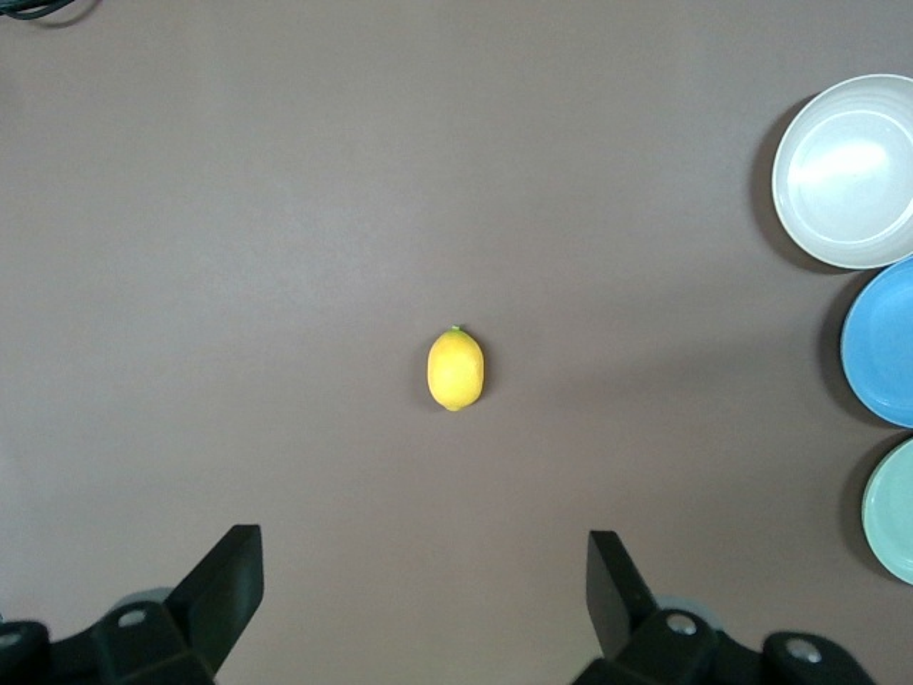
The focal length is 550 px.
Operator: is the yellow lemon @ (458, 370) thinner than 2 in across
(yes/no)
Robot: no
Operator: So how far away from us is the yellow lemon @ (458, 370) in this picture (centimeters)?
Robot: Depth: 58.3 cm.
